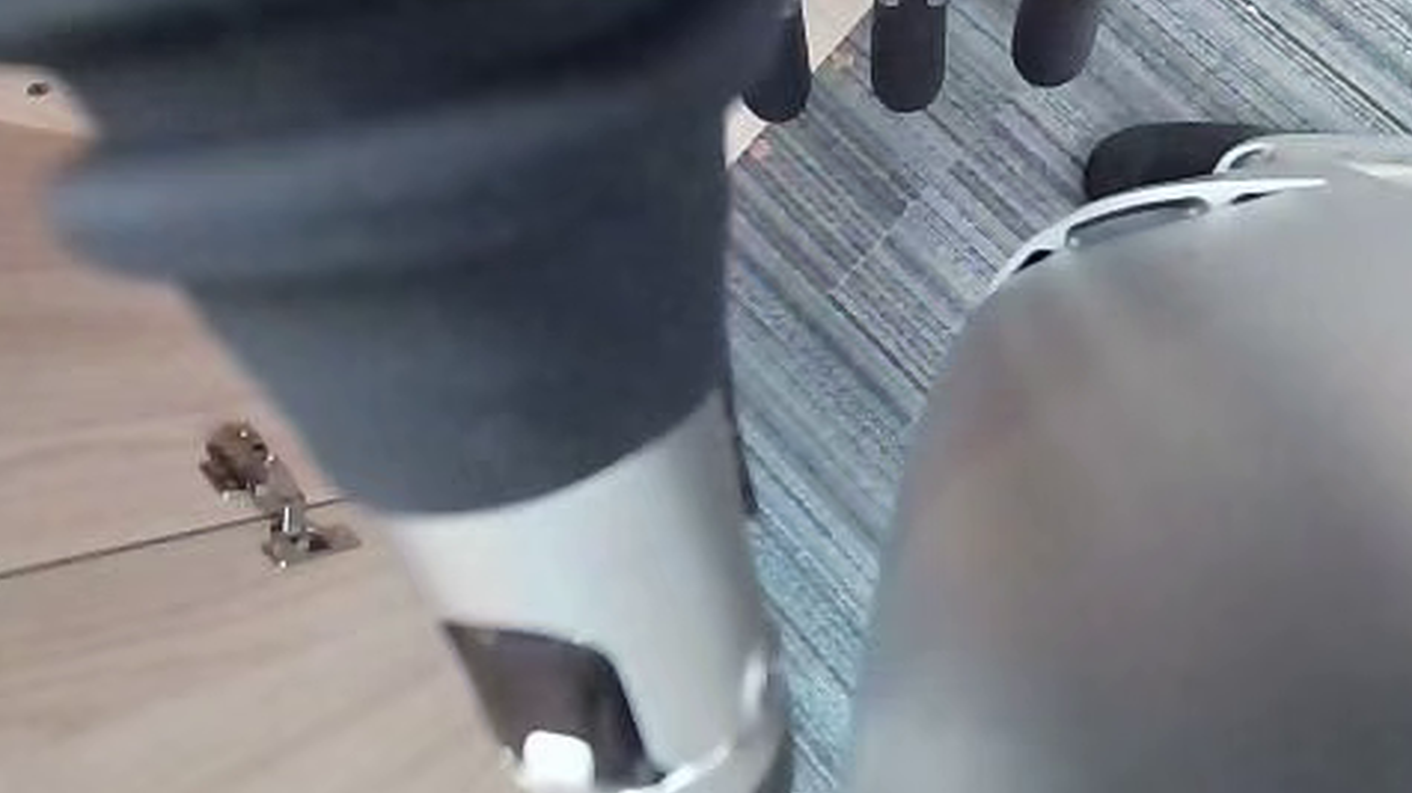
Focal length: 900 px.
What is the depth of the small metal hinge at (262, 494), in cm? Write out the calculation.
Physical size ≈ 9.5 cm
Edges: (209, 436), (318, 554)
Size in pixels = √((318 − 209)² + (554 − 436)²) = 161 px
Depth = focal length × physical size / size in pixels = 900 × 9.5 / 161 = 53.1 cm
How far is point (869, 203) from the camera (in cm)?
62.6
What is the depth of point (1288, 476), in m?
0.13
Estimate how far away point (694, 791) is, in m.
0.07
